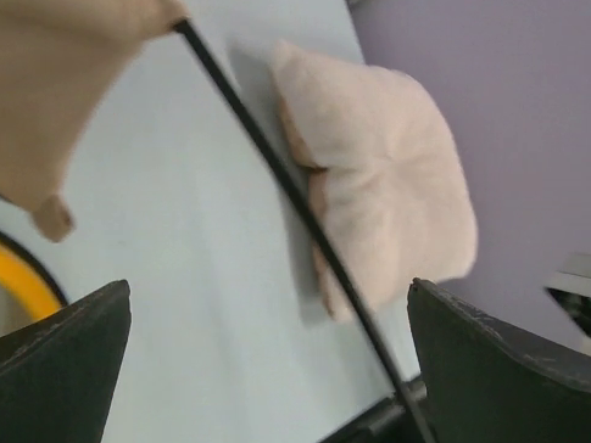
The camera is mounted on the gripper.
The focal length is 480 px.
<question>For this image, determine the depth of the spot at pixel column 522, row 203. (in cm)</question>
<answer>About 81.3 centimeters.</answer>
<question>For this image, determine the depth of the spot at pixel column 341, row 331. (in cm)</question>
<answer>Looks like 60.1 centimeters.</answer>
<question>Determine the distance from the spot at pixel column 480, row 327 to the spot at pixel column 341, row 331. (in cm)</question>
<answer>About 51.2 centimeters.</answer>
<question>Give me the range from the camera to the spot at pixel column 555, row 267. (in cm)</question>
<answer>I'd say 78.3 centimeters.</answer>
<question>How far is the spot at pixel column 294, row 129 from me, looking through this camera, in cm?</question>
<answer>Somewhere near 57.5 centimeters.</answer>
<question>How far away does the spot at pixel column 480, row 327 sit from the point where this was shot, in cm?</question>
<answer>About 10.3 centimeters from the camera.</answer>
